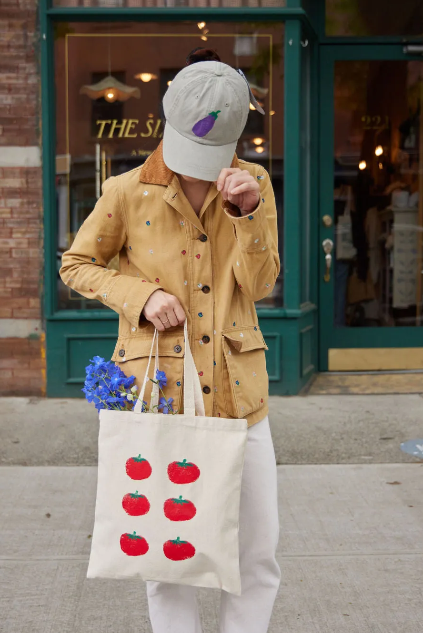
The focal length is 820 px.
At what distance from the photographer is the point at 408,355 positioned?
24.1ft

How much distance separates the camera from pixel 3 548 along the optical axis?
373 cm

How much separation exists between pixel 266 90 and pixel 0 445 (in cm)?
348

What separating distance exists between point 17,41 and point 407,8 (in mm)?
3335

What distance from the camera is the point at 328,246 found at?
23.6ft

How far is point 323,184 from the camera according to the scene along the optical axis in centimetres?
721

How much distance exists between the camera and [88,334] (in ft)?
21.4

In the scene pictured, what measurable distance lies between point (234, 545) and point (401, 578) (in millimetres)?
1540

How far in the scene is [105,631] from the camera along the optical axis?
300cm

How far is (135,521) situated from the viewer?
7.12ft

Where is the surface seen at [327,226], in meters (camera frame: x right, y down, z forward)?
(1.02, -0.80, 7.22)

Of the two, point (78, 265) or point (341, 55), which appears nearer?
point (78, 265)

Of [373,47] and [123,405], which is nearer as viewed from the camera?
[123,405]

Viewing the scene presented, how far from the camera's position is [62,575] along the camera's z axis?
3466 millimetres

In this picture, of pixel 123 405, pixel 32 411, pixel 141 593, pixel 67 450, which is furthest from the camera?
pixel 32 411

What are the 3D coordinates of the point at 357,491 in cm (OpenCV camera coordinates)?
(80, 96, 447)

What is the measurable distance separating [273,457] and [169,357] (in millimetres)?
484

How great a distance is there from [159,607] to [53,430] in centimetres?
340

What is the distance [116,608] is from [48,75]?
450cm

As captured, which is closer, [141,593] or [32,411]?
[141,593]

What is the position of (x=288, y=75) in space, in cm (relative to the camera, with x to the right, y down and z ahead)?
(62, -193, 654)

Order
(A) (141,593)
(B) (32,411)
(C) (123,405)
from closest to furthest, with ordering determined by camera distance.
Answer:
(C) (123,405) → (A) (141,593) → (B) (32,411)

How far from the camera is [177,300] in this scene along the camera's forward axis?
2249mm
